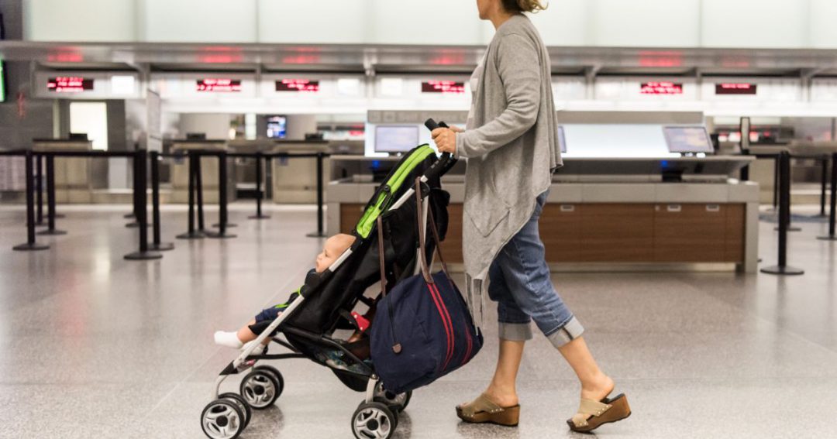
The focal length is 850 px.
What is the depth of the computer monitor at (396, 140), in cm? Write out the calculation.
Edges: (373, 139), (418, 139)
Actual size ~ 36.5 cm
Size in the image = 418 - 373 = 45 px
Distance from the camera = focal length * actual size / size in the image = 850 * 36.5 / 45 = 689.4 cm
